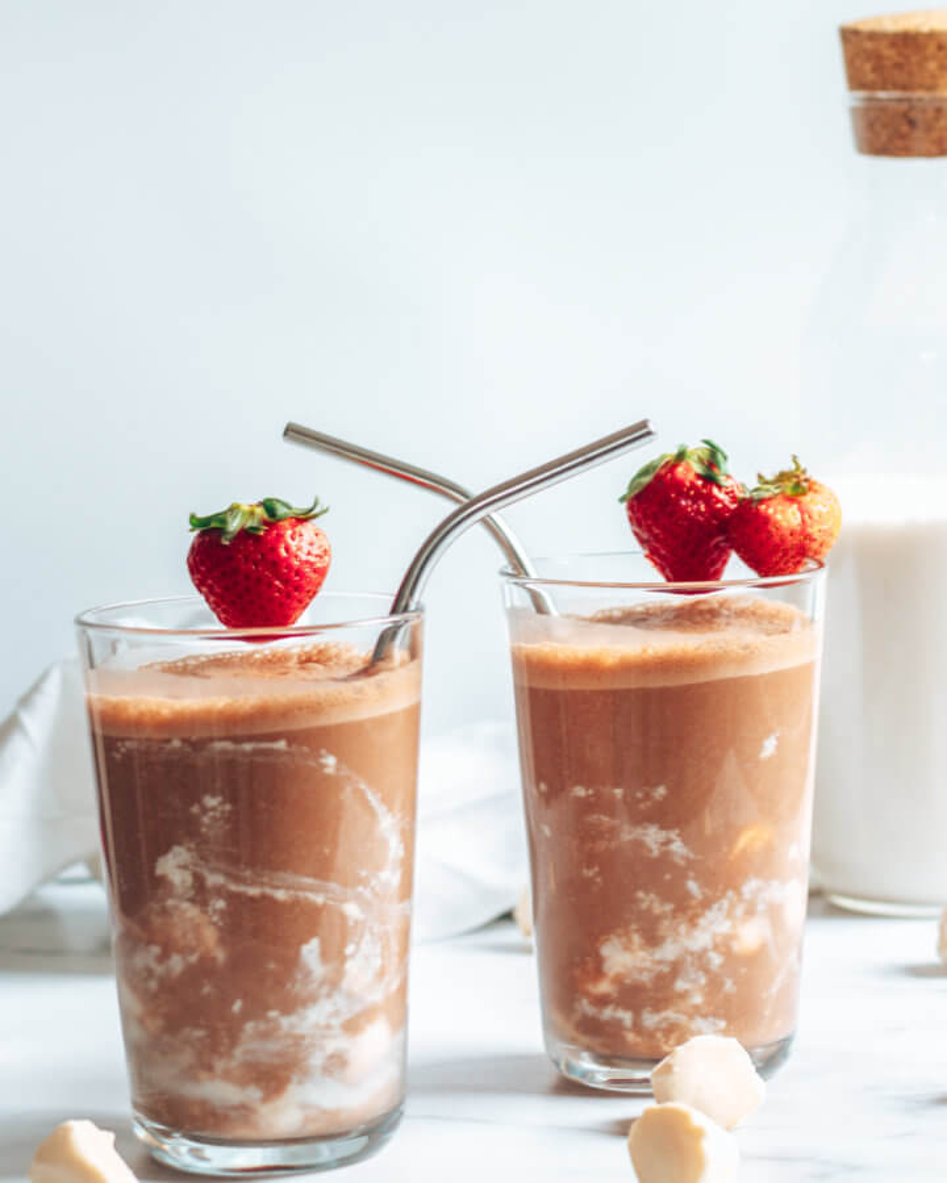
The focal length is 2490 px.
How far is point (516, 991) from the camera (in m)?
0.721
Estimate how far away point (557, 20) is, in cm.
86.2
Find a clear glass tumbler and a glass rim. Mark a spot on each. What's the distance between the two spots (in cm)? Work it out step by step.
Clear glass tumbler: at (258, 872), depth ≈ 56.7 cm
Glass rim: at (226, 631), depth ≈ 56.0 cm
Gap in the image plane ≈ 5.5 cm
Depth gap = 56.7 - 56.0 = 0.7 cm
Distance = √(gap in the image plane² + depth gap²) = √(5.5² + 0.7²) = 5.5 cm
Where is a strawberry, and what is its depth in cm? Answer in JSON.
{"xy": [259, 561], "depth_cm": 57.7}
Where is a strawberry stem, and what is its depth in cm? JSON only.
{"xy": [254, 517], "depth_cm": 57.9}
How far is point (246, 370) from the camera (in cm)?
85.7
